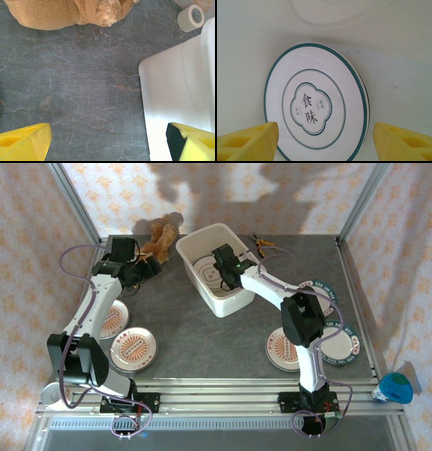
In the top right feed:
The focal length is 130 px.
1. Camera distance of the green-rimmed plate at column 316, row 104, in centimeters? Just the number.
18.2
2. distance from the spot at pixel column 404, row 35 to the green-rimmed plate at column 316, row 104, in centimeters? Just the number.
13.9
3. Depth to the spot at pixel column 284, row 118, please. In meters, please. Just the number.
0.208
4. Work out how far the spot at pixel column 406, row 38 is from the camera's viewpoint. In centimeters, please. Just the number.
15.1
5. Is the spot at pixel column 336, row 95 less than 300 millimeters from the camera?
Yes.
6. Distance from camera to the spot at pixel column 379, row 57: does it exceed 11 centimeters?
Yes.
